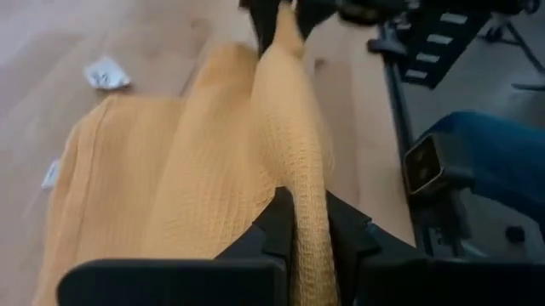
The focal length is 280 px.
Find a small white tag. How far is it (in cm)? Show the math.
Position in the image: (51, 173)
Edge pixels: (46, 189), (58, 158)
Apparent size = √((58 − 46)² + (189 − 158)²) = 33 px
True size ≈ 2.9 cm
Depth = focal length × true size / apparent size = 280 × 2.9 / 33 = 24.6 cm
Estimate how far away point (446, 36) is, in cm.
59.6
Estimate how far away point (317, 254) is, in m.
0.08
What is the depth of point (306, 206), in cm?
8.7
